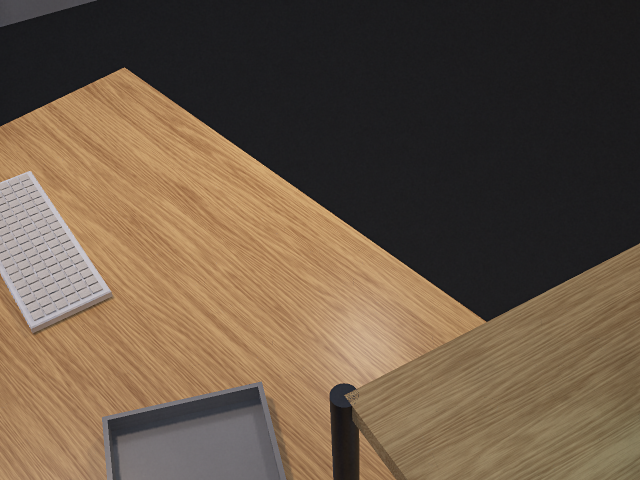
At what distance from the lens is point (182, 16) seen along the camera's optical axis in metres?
3.620

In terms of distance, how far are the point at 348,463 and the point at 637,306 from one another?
0.780ft

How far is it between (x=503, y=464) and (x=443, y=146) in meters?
2.463

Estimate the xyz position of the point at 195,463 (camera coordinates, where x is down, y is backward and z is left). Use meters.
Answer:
(0.291, -1.144, 0.162)

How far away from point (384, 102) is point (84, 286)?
1.961 metres

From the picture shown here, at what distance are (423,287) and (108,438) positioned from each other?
518 millimetres

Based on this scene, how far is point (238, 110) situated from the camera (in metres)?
3.137

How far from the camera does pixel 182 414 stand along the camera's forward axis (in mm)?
1197

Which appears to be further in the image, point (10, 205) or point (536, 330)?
point (10, 205)

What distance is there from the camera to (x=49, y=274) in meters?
1.380

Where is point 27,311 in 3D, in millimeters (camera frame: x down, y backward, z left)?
(108, -1330, 443)

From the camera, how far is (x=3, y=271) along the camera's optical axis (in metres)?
1.393

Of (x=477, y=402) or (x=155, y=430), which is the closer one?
(x=477, y=402)

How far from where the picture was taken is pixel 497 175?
283.3 centimetres

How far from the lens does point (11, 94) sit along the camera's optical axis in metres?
3.258

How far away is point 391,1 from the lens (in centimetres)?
364.8

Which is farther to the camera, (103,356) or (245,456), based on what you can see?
(103,356)
